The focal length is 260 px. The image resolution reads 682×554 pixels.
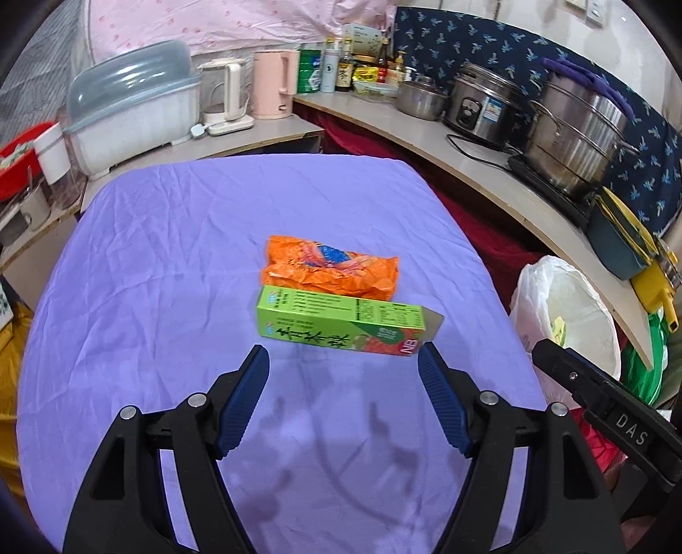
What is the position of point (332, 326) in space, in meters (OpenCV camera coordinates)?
(-0.008, 0.042, 0.219)

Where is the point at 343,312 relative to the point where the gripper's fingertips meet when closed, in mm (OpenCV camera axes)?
(1, -5, 89)

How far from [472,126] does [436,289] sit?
0.67 metres

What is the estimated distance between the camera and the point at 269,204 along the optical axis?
0.36m

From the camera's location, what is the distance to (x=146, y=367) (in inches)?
7.28

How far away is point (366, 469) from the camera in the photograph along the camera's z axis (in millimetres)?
170

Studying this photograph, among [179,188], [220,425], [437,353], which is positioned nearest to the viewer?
[220,425]

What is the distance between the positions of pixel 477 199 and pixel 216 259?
580mm

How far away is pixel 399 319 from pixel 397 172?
0.37m

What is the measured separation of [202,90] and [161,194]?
464 millimetres

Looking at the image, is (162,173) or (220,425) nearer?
(220,425)

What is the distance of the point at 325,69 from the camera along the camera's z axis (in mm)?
763

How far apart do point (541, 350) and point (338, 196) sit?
349 millimetres

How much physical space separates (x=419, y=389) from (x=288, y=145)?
684 millimetres

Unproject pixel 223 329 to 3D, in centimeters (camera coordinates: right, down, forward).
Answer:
(-11.4, 5.1, 22.9)

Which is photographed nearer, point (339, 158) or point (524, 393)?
point (524, 393)

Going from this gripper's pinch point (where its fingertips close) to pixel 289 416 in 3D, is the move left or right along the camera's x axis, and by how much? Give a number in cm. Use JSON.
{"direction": "left", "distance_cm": 4.3}

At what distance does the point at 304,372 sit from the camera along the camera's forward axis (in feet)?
0.71

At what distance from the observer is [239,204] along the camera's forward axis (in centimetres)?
35.2

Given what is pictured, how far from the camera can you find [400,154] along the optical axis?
63.1cm

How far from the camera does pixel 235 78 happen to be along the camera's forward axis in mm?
494

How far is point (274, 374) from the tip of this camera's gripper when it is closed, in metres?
0.11

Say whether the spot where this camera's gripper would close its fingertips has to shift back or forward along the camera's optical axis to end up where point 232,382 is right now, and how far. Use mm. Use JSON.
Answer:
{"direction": "back", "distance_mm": 47}

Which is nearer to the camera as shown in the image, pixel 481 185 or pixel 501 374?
pixel 501 374

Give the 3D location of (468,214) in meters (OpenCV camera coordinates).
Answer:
(0.315, -0.155, 0.588)

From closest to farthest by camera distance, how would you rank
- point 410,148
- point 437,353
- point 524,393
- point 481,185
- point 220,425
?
point 220,425, point 437,353, point 524,393, point 481,185, point 410,148

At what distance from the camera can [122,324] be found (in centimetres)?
20.3
